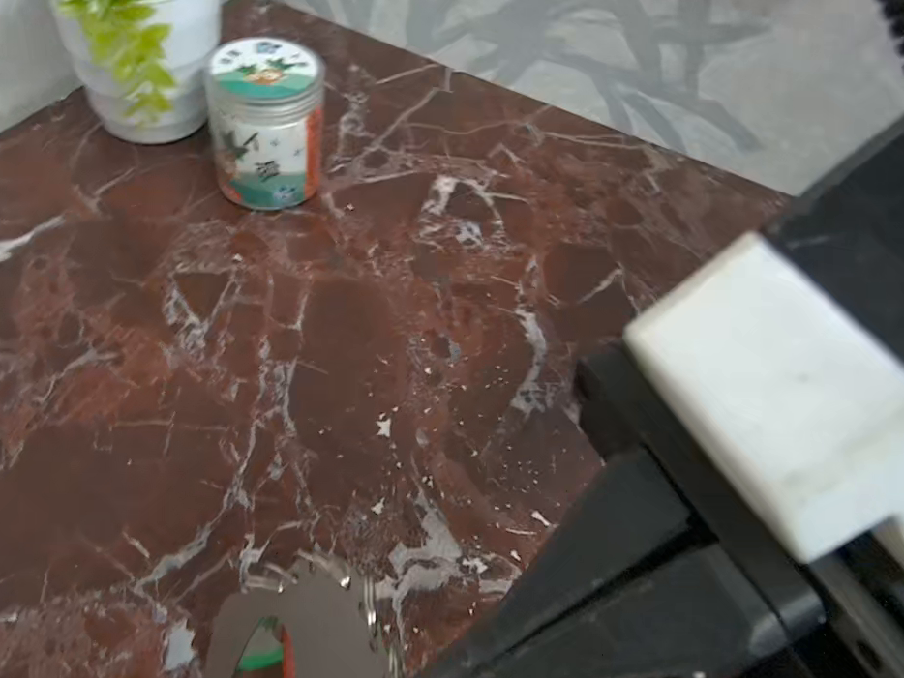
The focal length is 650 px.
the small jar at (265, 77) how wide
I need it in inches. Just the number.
3.1
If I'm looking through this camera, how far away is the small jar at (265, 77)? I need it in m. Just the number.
0.454
